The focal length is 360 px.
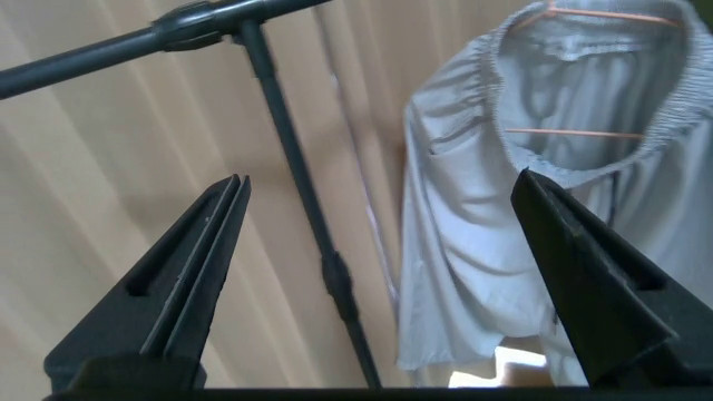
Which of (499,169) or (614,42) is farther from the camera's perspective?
(499,169)

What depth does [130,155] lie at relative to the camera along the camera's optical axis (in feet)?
1.848

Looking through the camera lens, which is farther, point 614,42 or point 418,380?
point 418,380

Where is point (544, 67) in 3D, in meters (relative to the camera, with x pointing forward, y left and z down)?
(0.417, -0.222, -0.155)

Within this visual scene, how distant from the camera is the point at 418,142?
535mm

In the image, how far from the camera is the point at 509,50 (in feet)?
1.363

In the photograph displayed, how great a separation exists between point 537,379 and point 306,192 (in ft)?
3.360

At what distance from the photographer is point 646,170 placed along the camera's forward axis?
0.452m

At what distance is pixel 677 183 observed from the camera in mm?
440

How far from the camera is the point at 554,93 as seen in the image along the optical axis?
0.431 metres

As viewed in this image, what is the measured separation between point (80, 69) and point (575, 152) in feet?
1.707

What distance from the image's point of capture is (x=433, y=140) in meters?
0.511

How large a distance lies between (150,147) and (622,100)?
638 millimetres

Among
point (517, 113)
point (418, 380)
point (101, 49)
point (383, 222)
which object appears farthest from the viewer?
point (418, 380)

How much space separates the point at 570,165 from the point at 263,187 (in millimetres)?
479

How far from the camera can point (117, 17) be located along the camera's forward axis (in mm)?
487

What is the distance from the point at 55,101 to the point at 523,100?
64.4 centimetres

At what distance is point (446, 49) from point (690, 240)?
0.475 meters

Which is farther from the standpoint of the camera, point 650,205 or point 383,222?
point 383,222

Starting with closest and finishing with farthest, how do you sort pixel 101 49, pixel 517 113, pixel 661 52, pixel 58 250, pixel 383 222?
pixel 101 49, pixel 661 52, pixel 517 113, pixel 58 250, pixel 383 222

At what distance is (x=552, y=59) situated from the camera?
407mm

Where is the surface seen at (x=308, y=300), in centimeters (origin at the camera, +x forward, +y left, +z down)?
(79.2, 9.9, 21.9)

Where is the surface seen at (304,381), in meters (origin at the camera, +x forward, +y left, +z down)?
(0.891, 0.120, 0.450)
